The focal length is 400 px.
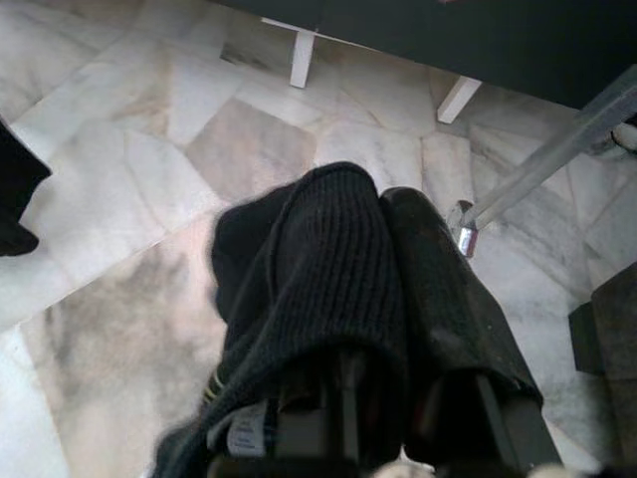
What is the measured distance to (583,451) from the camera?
767 mm

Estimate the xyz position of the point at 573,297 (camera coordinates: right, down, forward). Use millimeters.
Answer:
(573, 141, 906)

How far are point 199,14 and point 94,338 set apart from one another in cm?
83.8

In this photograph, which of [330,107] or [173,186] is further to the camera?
[330,107]

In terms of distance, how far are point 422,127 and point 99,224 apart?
0.774m

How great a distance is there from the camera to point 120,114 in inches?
34.57

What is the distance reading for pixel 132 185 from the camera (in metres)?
0.813

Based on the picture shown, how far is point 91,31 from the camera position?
95.6 cm

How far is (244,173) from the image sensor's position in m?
0.873

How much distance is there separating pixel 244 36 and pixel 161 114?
1.078 feet

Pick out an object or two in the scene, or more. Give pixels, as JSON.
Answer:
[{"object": "black knitted cloth", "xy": [300, 289]}]

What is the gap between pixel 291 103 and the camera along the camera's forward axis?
3.220ft

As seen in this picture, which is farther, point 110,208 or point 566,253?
point 566,253

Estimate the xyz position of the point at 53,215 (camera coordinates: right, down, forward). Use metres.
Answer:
(-0.497, -0.035, 0.754)

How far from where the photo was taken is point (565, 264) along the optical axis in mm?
940

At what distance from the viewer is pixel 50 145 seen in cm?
81.7

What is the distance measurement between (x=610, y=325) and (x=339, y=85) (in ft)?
2.611

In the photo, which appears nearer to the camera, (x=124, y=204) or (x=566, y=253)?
(x=124, y=204)
